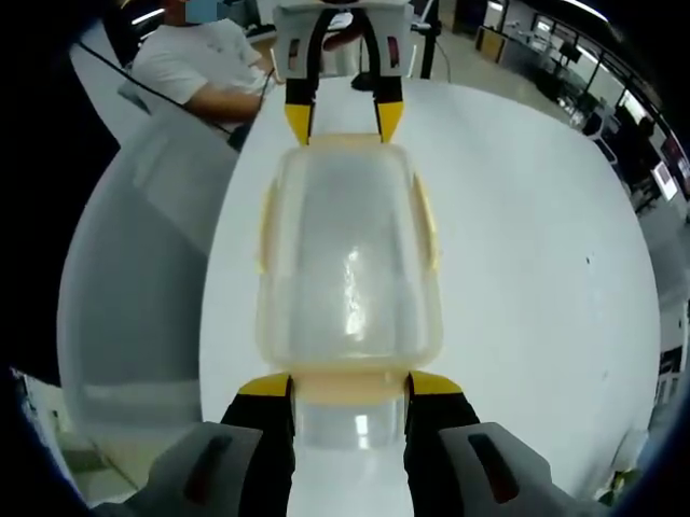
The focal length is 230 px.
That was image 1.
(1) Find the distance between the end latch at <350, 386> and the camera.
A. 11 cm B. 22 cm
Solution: A. 11 cm
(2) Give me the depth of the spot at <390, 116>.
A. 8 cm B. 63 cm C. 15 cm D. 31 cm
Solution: C. 15 cm
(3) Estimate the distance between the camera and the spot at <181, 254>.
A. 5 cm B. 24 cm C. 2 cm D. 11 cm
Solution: B. 24 cm
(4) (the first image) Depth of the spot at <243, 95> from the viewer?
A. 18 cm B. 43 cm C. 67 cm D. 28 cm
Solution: B. 43 cm
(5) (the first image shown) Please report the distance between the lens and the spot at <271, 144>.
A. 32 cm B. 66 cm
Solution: A. 32 cm
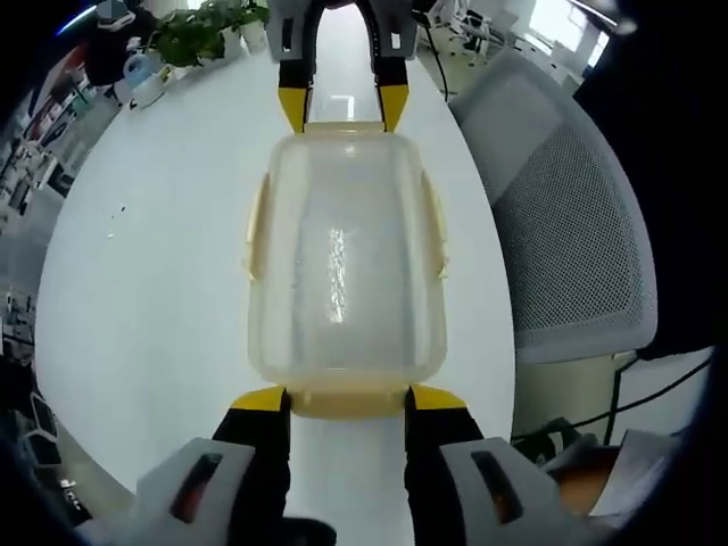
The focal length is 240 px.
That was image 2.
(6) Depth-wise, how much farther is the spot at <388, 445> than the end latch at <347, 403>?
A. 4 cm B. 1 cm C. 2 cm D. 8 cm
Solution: D. 8 cm
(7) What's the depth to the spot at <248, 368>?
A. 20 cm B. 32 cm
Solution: A. 20 cm
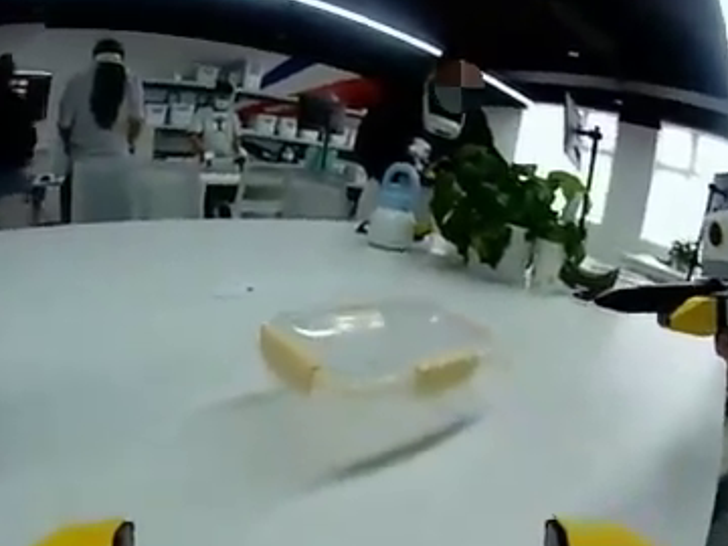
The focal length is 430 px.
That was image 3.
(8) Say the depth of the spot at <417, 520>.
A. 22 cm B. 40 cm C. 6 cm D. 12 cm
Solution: A. 22 cm
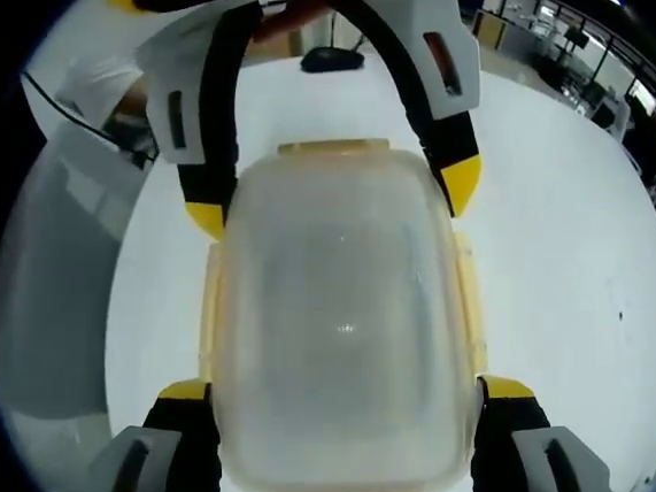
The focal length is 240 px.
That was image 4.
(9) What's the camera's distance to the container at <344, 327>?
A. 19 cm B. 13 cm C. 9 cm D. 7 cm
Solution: B. 13 cm
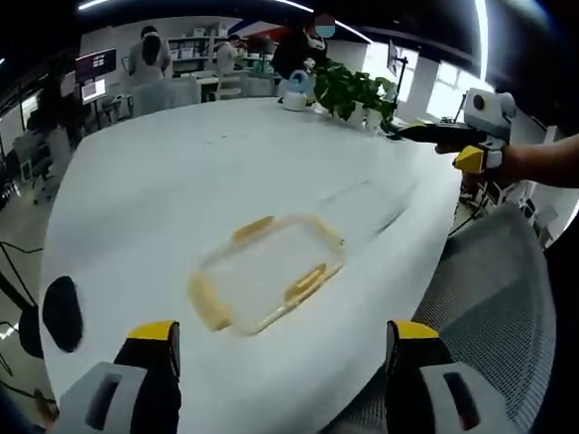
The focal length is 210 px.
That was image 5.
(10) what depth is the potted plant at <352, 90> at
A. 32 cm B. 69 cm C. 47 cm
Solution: B. 69 cm
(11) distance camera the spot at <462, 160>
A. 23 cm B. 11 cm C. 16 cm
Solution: C. 16 cm
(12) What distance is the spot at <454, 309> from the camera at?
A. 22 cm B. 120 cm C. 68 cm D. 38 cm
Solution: A. 22 cm
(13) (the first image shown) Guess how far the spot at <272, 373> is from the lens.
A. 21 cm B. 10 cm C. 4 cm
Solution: A. 21 cm
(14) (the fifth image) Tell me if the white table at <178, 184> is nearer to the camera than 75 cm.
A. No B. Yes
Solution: B. Yes
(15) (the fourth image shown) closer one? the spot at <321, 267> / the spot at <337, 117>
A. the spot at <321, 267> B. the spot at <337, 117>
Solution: A. the spot at <321, 267>
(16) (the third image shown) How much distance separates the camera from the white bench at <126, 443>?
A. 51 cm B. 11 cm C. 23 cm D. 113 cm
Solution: C. 23 cm
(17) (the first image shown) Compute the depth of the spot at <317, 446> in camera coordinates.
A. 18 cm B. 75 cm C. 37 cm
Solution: A. 18 cm
